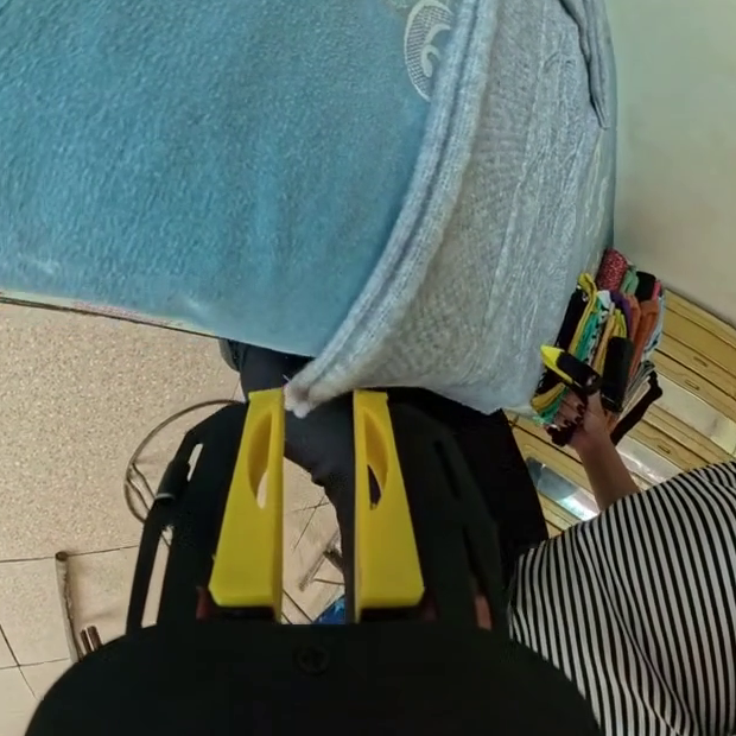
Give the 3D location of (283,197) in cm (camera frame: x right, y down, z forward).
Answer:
(-2.3, -5.0, 8.8)

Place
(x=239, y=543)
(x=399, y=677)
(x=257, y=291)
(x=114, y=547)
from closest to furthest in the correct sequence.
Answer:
(x=399, y=677) → (x=239, y=543) → (x=257, y=291) → (x=114, y=547)

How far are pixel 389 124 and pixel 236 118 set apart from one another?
0.06 meters

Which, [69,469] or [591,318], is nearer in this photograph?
[69,469]

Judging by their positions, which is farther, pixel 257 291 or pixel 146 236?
pixel 257 291

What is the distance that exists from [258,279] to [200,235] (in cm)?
2.4

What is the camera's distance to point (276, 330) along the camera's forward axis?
0.12 meters

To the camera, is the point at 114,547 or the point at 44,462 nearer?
the point at 44,462

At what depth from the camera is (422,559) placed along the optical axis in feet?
0.22

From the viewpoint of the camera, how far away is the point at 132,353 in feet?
1.68

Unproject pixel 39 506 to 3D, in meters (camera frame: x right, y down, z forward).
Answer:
(-0.662, 0.268, 0.416)

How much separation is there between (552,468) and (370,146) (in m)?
1.94

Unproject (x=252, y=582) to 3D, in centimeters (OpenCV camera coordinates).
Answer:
(-2.3, 4.4, 5.6)

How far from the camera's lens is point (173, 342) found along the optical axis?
577mm

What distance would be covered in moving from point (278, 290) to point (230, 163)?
4.4cm

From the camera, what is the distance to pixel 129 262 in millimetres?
70

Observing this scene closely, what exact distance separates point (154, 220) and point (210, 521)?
2.99 inches

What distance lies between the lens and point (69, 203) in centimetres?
5.1

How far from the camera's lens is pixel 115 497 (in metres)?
0.57

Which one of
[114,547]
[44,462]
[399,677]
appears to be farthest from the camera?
[114,547]

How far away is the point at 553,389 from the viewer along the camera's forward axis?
0.73 m

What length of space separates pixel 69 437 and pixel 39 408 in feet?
0.29

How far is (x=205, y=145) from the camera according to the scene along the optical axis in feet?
0.22
